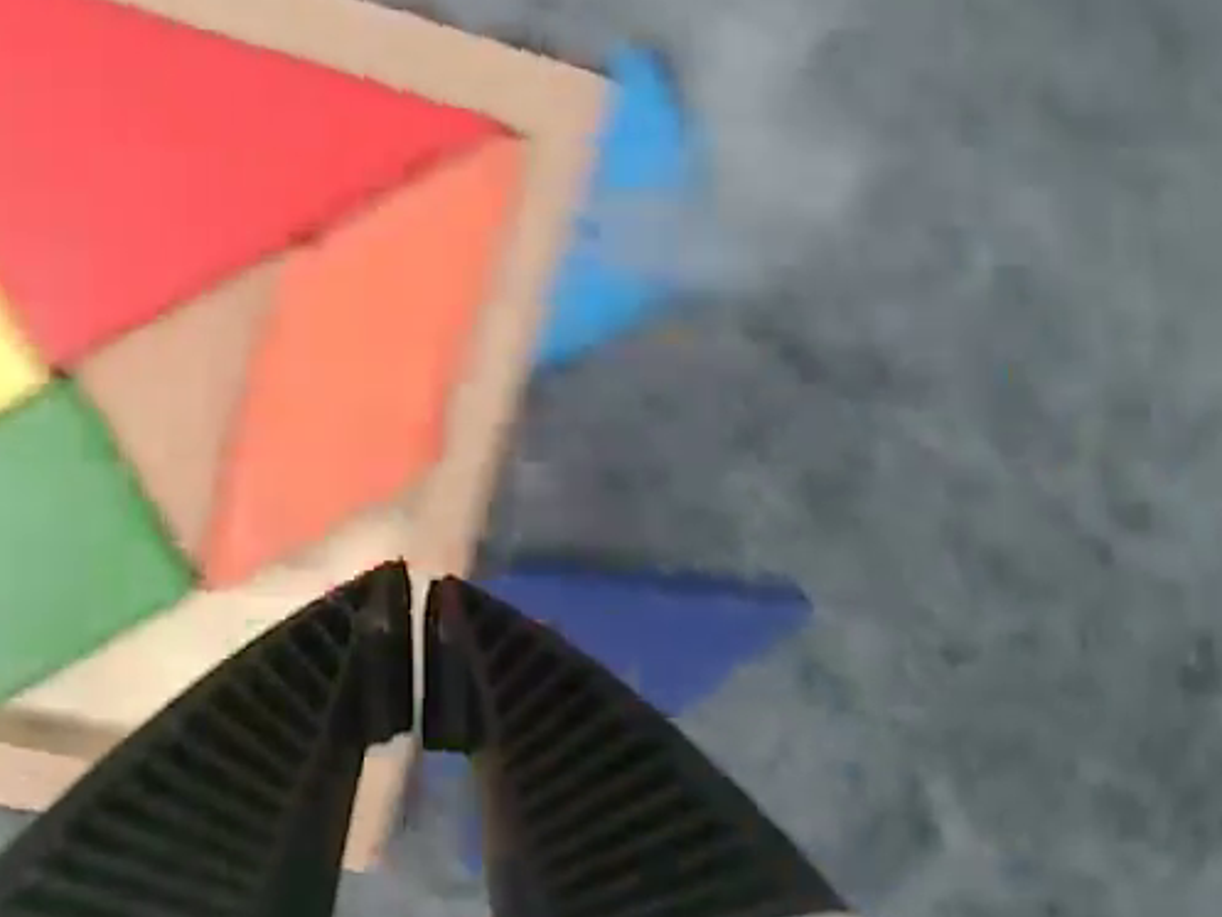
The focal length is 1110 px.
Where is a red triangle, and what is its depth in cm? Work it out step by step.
Pixel: (114, 143)
Edges: (40, 355), (147, 13)
Size in pixels = √((147 - 40)² + (355 - 13)²) = 358 px
Physical size ≈ 4.8 cm
Distance = focal length · physical size / size in pixels = 1110 · 4.8 / 358 = 14.9 cm
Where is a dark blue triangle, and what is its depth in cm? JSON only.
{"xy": [657, 625], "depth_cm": 16.8}
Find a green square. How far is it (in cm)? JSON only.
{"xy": [15, 532], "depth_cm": 15.4}
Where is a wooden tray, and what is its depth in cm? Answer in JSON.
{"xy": [544, 205], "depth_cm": 15.6}
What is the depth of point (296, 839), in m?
0.090
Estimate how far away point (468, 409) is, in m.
0.159
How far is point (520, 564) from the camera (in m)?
0.171
